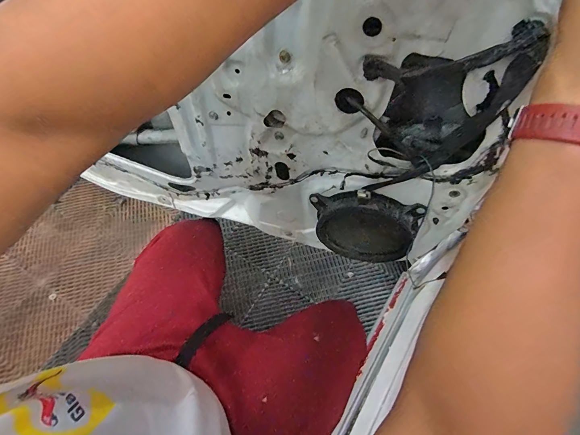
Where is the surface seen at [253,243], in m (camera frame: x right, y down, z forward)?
(-0.121, 0.087, 1.056)

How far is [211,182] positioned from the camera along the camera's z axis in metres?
0.63

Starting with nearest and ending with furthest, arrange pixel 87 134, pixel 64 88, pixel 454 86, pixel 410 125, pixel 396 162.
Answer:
1. pixel 64 88
2. pixel 87 134
3. pixel 454 86
4. pixel 410 125
5. pixel 396 162

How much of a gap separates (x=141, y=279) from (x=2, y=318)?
59.0 centimetres

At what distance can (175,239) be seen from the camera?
0.70 metres

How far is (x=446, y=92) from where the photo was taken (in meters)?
0.33

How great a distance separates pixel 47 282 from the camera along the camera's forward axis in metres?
0.97

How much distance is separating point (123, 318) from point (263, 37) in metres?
0.54

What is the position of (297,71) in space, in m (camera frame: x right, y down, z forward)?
(0.009, -0.172, 0.370)

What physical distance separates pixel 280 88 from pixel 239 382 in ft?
1.56

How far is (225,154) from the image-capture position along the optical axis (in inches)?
21.18

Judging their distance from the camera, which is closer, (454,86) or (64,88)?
(64,88)

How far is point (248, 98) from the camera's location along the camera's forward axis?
0.42 metres

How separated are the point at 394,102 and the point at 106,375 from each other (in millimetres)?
450

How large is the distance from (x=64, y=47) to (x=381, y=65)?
0.919 ft

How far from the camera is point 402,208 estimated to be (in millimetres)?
480

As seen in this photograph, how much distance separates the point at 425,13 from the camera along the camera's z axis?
28.2cm

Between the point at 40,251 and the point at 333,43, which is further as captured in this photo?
the point at 40,251

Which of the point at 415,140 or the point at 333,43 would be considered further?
the point at 415,140

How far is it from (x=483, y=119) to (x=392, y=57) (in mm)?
116

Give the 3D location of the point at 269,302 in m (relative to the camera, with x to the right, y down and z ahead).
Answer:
(-0.063, 0.261, 0.966)

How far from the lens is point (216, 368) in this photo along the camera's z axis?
0.55 metres

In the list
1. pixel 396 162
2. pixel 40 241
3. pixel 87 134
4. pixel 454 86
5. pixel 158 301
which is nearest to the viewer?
pixel 87 134
